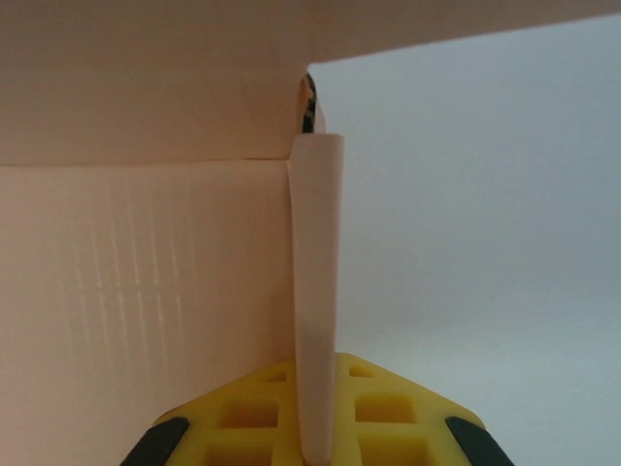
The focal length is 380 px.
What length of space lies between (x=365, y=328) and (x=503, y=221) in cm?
6.5

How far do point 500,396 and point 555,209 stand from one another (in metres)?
0.073

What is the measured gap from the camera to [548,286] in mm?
141

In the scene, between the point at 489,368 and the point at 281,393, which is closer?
the point at 281,393

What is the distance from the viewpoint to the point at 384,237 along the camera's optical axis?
136mm

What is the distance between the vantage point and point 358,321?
13.5cm

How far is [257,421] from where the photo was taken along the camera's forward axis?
73 mm

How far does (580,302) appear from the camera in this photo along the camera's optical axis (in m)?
0.142

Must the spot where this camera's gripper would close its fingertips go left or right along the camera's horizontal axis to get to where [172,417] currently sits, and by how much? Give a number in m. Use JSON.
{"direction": "left", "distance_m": 0.025}

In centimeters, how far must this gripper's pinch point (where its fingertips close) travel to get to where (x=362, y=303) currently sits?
4.6

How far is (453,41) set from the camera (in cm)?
14.1

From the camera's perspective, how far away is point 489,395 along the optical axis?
0.138 meters

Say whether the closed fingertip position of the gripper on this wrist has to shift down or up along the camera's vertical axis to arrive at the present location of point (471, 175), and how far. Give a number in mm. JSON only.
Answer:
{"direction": "up", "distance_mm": 57}

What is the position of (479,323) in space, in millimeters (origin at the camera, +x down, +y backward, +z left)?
(34, -138, -61)

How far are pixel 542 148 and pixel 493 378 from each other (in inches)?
3.47

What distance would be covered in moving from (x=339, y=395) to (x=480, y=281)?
90 mm

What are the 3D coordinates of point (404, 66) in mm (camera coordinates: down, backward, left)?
(-61, -139, -34)

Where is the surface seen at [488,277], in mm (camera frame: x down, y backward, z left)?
(17, -139, -65)

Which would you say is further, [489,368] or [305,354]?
[489,368]

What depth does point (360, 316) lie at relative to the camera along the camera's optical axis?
0.135 meters

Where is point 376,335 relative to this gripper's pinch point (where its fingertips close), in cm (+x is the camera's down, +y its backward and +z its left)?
(0.1, -4.2, -2.2)

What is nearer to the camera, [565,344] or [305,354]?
[305,354]

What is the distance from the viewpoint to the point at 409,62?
13.9 cm
